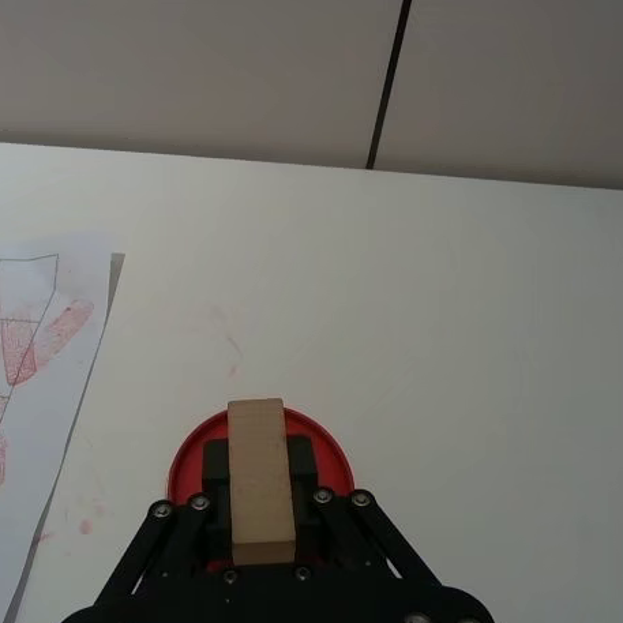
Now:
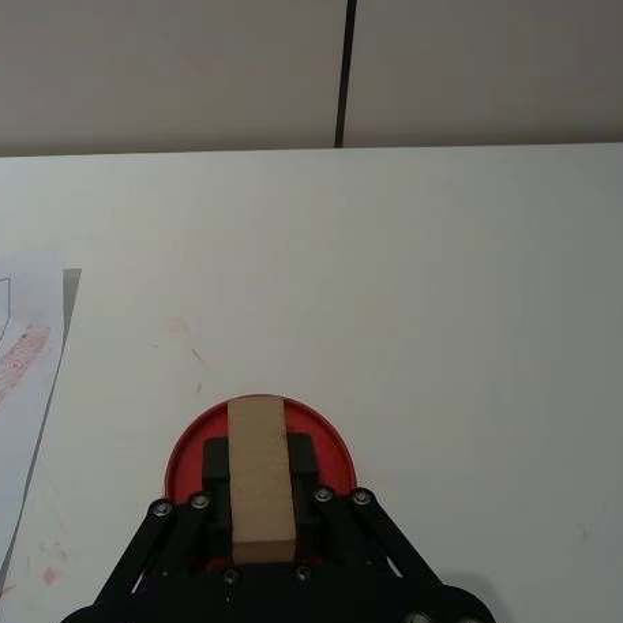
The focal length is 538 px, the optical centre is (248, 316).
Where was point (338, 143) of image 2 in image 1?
[370, 165]
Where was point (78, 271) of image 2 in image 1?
[122, 256]
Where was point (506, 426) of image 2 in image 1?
[515, 430]
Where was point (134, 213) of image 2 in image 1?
[176, 208]
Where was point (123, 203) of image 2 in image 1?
[166, 199]
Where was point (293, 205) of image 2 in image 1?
[326, 216]
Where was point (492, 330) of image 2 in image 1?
[505, 345]
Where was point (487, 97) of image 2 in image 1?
[508, 138]
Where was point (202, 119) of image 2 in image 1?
[245, 130]
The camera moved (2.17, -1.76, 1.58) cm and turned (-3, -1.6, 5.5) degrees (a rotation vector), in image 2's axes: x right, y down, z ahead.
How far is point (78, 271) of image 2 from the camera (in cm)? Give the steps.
In image 1: (122, 256)
Lens distortion: small
Corrected for the turn = (122, 256) rotated by (3, 1.6, -5.5) degrees = (130, 239)
Disparity in x = 130 - 78 = 52 px
Pixels from centre = 130 - 248 = -118 px
Depth = (focal length * move right - pixels from centre * move ahead) / disparity = (538 * 2.17 - (-118) * 1.58) / 52 = (1167.46 - (-186.44)) / 52 = 1353.9 / 52 = 26.0 cm
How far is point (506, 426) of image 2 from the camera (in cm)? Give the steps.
In image 1: (515, 430)
Lens distortion: small
Corrected for the turn = (515, 430) rotated by (3, 1.6, -5.5) degrees = (540, 375)
Disparity in y = 375 - 426 = -51 px
Pixels from centre = 375 - 316 = 59 px
Depth = (focal length * move down - pixels from centre * move ahead) / disparity = (538 * (-1.76) - 59 * 1.58) / (-51) = (-946.88 - 93.22) / (-51) = -1040.1 / (-51) = 20.4 cm
